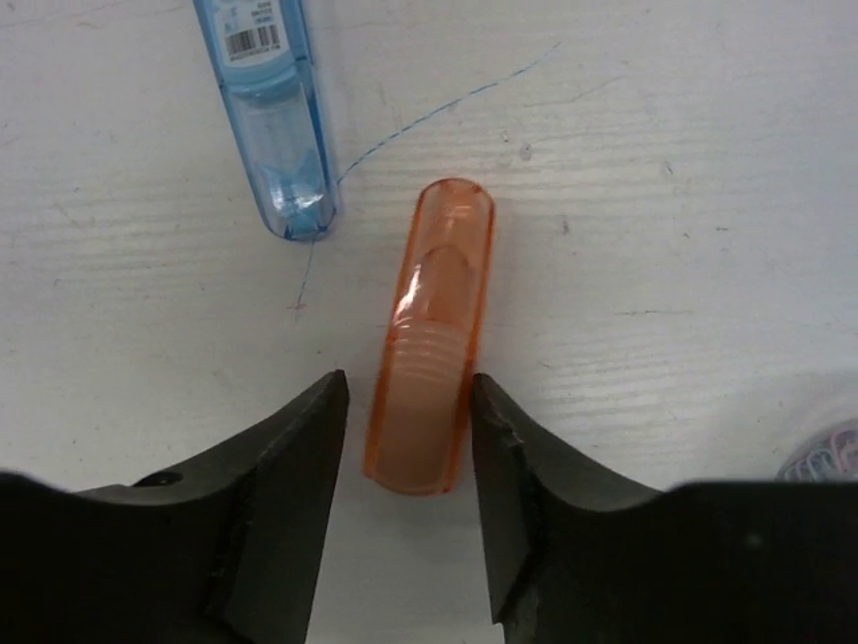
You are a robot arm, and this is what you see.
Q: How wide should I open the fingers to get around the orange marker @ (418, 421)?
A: About 2.5 centimetres, judging by the image.
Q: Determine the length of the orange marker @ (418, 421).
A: That's around 8.7 centimetres.
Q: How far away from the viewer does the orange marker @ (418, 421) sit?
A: Its depth is about 14.2 centimetres.
